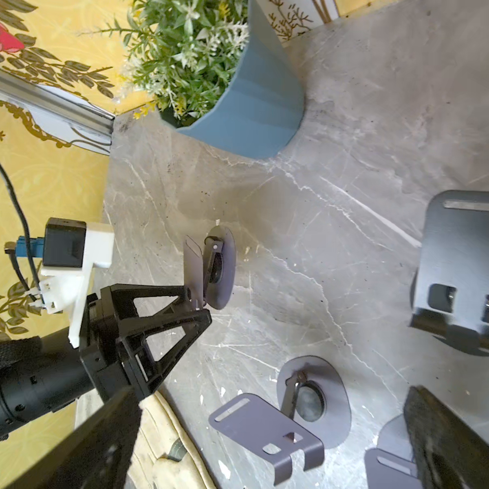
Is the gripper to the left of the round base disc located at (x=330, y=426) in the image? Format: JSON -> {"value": true}
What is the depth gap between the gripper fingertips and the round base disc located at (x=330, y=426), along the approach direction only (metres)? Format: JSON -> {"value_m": 0.11}
